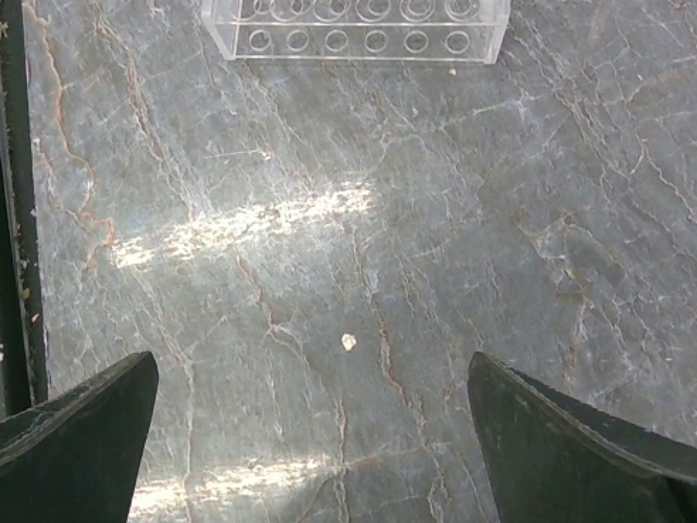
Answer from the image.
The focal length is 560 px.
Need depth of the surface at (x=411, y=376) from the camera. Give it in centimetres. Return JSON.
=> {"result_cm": 24}
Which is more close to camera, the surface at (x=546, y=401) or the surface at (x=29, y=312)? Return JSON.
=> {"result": "surface at (x=546, y=401)"}
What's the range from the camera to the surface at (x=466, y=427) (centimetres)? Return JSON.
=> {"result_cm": 24}
